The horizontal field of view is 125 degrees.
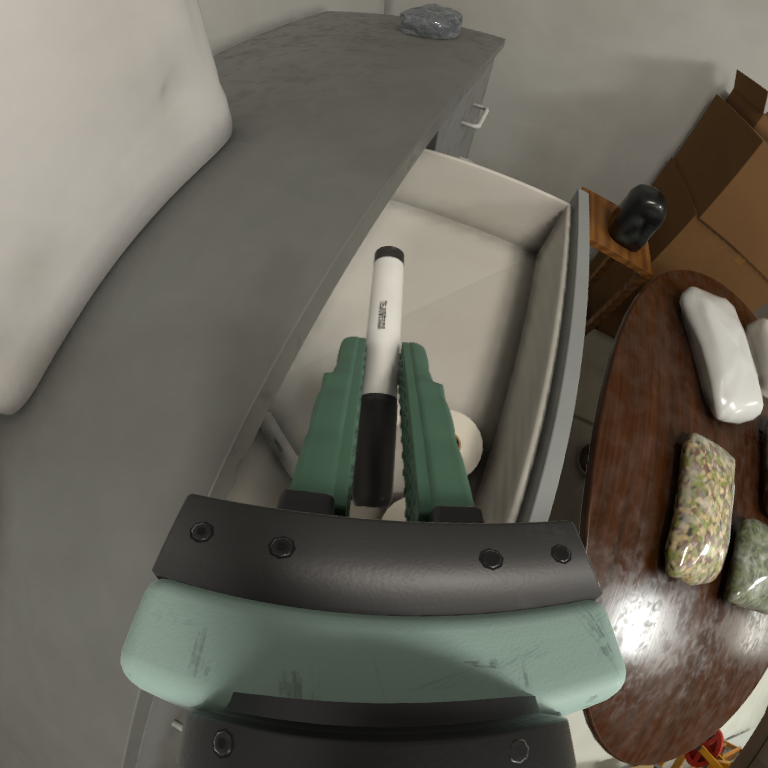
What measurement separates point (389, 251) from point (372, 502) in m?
0.129

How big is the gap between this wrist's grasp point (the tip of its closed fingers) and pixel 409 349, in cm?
1.7

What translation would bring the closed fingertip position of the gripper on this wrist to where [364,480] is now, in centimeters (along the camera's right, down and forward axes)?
(-0.7, 5.3, -2.7)

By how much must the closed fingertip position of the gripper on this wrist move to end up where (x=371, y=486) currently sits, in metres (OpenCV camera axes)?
(-0.004, 0.056, -0.029)

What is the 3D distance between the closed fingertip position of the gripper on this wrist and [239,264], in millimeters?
155

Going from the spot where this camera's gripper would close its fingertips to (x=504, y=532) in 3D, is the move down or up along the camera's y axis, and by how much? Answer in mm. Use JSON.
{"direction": "down", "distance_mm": 42}

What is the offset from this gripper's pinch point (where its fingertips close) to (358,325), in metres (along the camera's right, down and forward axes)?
(-0.029, -0.056, 0.243)

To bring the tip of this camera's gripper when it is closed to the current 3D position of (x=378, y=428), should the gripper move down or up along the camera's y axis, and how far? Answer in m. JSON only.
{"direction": "down", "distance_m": 0.033}

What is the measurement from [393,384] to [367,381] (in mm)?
12

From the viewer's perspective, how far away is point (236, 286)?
0.236m

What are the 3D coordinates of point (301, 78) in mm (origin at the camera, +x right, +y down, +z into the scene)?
(-126, -465, 380)

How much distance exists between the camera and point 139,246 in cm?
24.9

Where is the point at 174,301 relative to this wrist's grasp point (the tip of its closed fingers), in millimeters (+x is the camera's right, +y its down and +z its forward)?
(-159, -49, 62)

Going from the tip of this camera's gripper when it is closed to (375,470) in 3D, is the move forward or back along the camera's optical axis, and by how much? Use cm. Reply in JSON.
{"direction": "back", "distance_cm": 2.6}

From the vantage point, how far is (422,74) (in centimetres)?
40.2

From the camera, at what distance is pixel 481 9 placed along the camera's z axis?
2.520 feet

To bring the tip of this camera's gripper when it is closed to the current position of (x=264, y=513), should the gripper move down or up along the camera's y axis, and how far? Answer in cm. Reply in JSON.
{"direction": "down", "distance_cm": 3.8}

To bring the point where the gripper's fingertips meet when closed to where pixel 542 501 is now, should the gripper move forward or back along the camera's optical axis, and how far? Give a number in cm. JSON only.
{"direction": "forward", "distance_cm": 6.2}

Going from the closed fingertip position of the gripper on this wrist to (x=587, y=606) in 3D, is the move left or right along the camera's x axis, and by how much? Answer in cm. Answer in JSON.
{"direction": "right", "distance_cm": 3.7}
